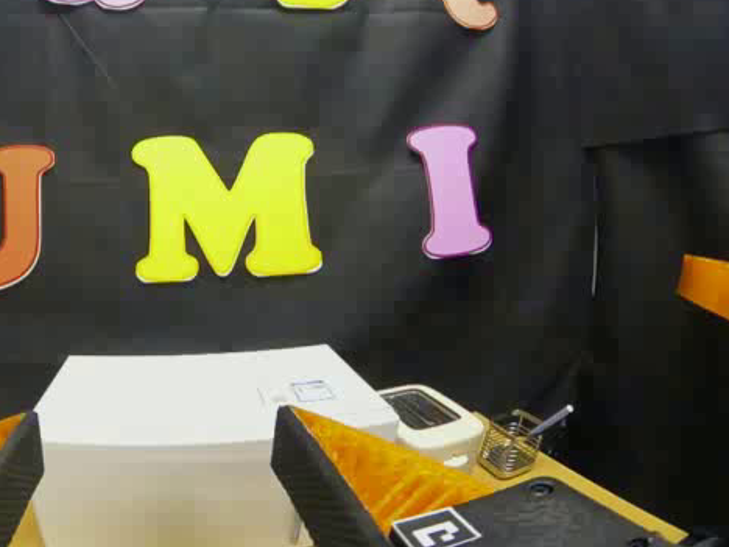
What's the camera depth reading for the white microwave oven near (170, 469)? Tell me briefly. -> About 42.6 cm.
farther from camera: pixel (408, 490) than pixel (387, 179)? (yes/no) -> No.
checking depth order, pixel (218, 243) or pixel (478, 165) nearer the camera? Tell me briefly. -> It looks like pixel (218, 243) is nearer.
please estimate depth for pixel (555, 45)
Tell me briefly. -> Close to 108.2 cm.
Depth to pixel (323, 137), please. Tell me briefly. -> 91.0 cm or so.
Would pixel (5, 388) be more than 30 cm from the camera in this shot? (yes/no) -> Yes.
